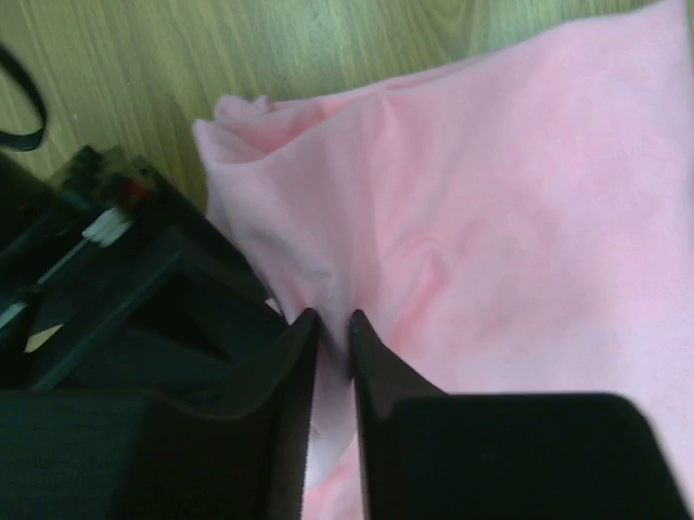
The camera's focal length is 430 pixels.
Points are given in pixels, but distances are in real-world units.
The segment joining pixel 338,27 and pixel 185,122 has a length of 8.6 cm.
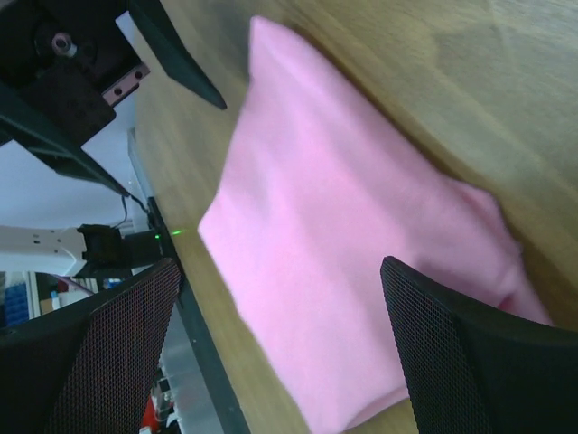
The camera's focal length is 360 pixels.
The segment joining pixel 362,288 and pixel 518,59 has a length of 11.4 cm.
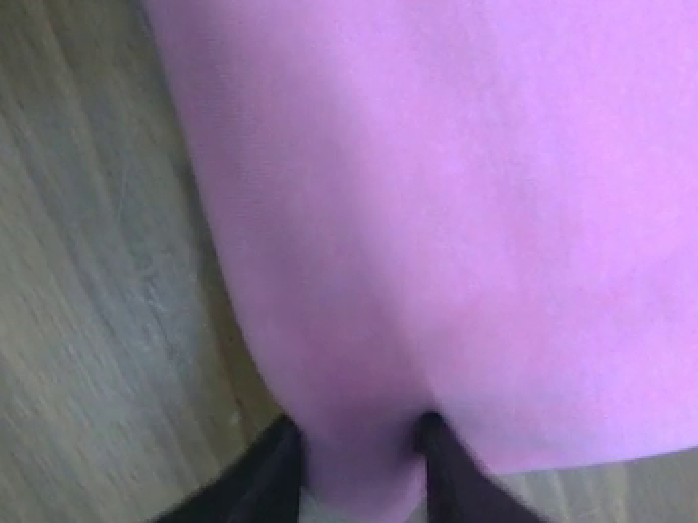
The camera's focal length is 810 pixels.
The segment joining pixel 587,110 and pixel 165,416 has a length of 9.3 cm.
